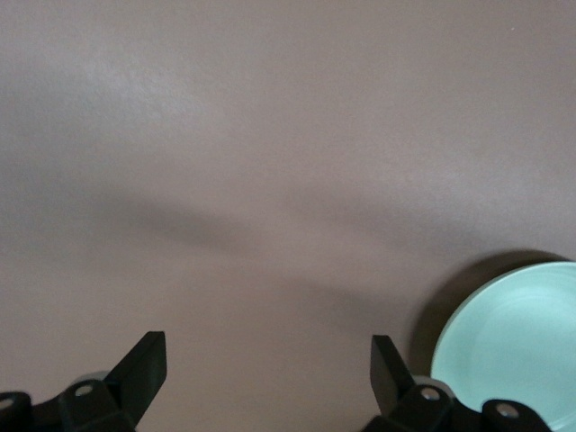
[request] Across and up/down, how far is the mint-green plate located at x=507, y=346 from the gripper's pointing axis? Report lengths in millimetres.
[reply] 205 mm to the right and 65 mm down
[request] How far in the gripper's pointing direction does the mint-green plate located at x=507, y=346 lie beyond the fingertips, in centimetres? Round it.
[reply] 14 cm
